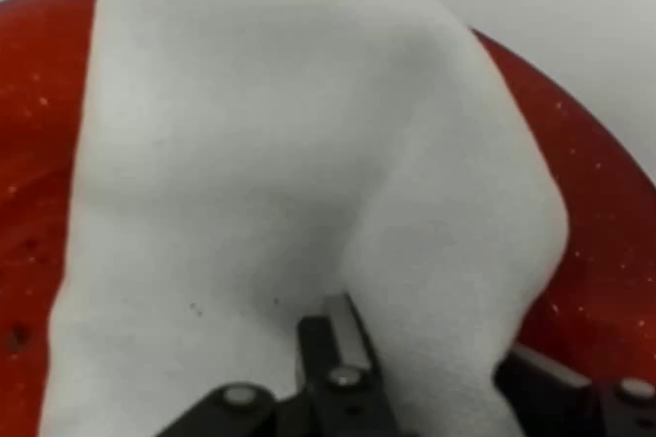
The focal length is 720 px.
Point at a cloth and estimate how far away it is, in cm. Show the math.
Position in the image: (307, 163)
Edges: (69, 228), (548, 278)
Size in pixels = √((548 - 69)² + (278 - 228)²) = 482 px
Physical size ≈ 10.5 cm
Distance from the camera = focal length · physical size / size in pixels = 720 · 10.5 / 482 = 15.7 cm
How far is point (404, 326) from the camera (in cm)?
14.2
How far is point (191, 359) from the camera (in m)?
0.17
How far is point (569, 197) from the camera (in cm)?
17.5
